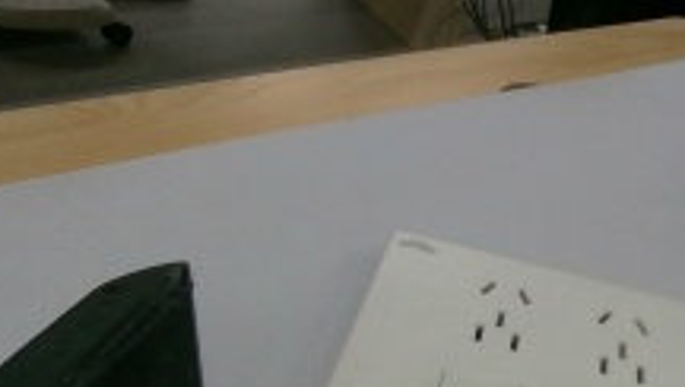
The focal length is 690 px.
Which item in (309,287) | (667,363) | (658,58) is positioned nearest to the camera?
(667,363)

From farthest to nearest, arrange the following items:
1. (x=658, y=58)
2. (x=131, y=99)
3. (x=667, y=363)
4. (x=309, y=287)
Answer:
(x=658, y=58) → (x=131, y=99) → (x=309, y=287) → (x=667, y=363)

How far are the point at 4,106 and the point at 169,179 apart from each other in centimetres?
135.3

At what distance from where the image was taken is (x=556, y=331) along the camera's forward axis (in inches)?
9.21

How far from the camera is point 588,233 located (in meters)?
0.32

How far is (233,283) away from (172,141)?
0.14 meters

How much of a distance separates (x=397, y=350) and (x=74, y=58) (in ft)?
5.42

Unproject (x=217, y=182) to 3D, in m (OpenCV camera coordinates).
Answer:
(-0.057, -0.005, 0.332)

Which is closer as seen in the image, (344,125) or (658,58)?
(344,125)

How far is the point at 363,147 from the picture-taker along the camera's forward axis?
1.188 feet

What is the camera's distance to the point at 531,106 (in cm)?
41.0

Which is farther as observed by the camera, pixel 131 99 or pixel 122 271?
pixel 131 99

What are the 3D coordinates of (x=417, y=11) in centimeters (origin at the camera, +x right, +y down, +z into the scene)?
(19.6, -46.4, 179.4)

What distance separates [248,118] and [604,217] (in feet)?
0.69

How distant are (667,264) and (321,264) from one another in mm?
159

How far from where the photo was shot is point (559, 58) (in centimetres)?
51.0

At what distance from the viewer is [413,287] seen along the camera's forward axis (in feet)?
0.82

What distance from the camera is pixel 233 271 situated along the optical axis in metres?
0.29

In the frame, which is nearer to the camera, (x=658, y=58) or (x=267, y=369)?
(x=267, y=369)

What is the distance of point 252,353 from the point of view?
252mm

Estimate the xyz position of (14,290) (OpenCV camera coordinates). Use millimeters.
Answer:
(-123, 37, 272)

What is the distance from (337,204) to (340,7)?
5.928 feet

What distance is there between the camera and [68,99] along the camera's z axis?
156.7 cm
